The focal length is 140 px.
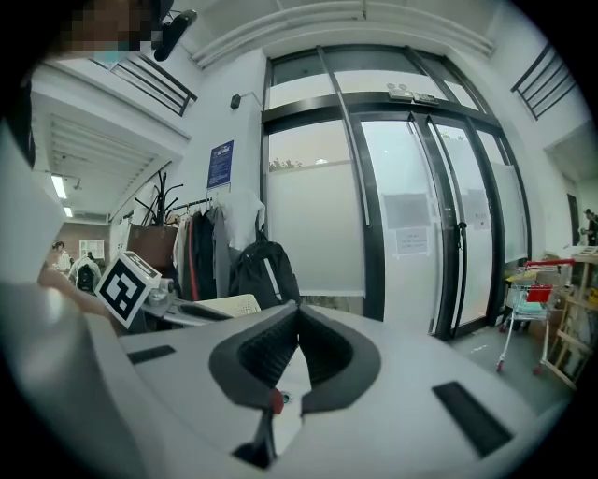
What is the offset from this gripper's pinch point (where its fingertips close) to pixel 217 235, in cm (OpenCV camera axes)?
(-46.0, -6.7, 64.0)

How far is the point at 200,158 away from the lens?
1.238 metres

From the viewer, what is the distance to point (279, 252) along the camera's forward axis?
850mm

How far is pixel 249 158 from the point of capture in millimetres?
1159

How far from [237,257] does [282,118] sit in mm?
1548

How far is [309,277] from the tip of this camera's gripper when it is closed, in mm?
1217

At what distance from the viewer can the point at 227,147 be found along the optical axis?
3.722ft

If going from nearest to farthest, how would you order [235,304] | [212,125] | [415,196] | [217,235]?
[235,304], [217,235], [415,196], [212,125]

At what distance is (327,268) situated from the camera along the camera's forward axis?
123.7cm

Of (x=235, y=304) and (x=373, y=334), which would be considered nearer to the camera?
(x=373, y=334)

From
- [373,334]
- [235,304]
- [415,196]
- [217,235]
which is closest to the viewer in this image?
[373,334]

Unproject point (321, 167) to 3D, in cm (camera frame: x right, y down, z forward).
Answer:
(22.6, -67.7, 127.6)

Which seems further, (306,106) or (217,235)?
(306,106)

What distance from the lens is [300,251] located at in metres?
1.302

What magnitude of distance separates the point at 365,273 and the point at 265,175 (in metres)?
1.333

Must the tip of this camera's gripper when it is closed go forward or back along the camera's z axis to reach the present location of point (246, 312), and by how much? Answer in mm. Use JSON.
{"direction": "forward", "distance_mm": 464}

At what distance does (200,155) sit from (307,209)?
4.373 feet

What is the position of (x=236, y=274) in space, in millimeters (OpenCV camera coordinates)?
(-367, 219, 788)

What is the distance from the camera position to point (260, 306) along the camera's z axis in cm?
65.4

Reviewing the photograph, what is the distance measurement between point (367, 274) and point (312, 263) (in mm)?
491

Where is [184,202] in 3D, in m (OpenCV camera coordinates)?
(-1.231, -0.381, 1.260)

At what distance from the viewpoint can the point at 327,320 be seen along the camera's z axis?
0.080 meters

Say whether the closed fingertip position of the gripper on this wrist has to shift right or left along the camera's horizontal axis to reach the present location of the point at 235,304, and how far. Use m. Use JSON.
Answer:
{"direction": "left", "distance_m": 0.268}

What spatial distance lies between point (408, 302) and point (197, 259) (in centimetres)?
169.7

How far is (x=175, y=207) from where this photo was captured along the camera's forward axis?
3.592 feet

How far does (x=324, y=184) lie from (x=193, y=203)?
1.174 meters

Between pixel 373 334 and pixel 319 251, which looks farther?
pixel 319 251
